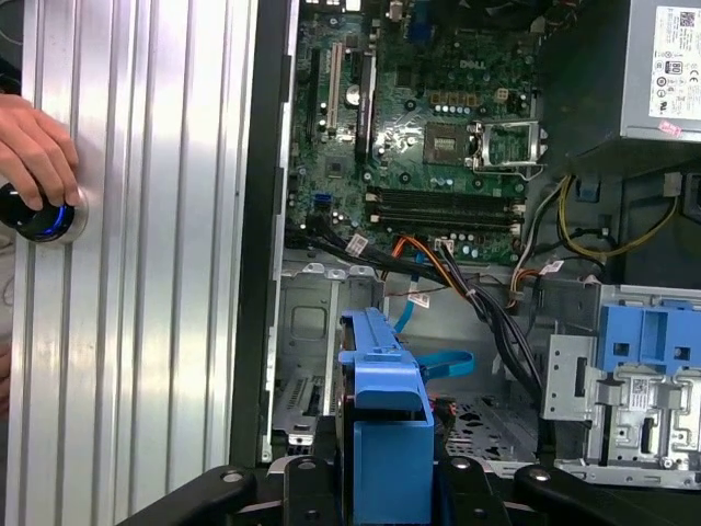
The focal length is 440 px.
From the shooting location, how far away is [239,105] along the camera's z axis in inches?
18.22

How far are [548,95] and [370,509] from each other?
43.6cm

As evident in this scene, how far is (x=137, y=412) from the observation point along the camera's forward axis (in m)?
0.472

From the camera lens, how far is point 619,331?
11.63 inches

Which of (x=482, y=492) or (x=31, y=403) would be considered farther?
(x=31, y=403)

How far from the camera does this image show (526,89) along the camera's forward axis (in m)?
0.442

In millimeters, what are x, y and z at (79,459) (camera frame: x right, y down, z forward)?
(-291, 208, 465)

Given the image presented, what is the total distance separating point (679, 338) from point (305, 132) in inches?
14.20

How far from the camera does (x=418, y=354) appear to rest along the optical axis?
0.466 meters

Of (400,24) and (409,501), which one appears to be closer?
(409,501)

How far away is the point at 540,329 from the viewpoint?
15.39 inches

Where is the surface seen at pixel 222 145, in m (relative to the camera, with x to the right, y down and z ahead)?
(-0.134, -0.131, 0.463)

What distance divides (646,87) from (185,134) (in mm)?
417

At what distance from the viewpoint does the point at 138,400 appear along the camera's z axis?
47.2 centimetres

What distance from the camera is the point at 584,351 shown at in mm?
304

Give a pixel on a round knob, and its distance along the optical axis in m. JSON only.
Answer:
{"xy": [44, 220], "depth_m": 0.423}

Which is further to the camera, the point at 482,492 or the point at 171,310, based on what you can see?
the point at 171,310

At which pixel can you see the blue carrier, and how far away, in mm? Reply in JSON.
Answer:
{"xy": [383, 416], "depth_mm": 113}

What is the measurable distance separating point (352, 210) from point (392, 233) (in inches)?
1.87
